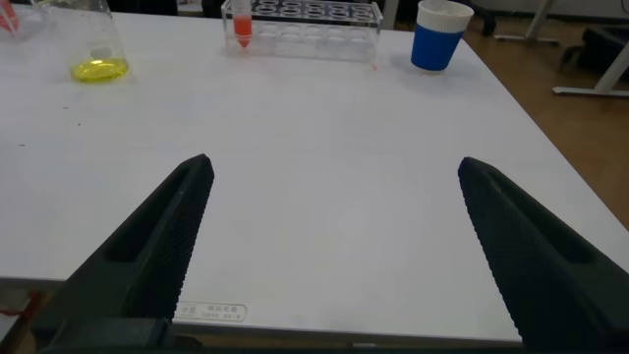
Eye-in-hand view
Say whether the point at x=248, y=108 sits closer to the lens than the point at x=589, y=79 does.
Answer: yes
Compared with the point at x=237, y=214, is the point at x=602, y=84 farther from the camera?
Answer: yes
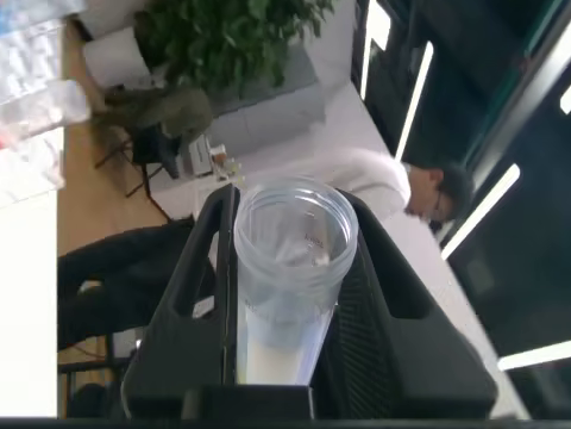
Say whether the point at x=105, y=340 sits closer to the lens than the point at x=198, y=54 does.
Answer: yes
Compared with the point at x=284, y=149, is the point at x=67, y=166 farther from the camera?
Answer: no
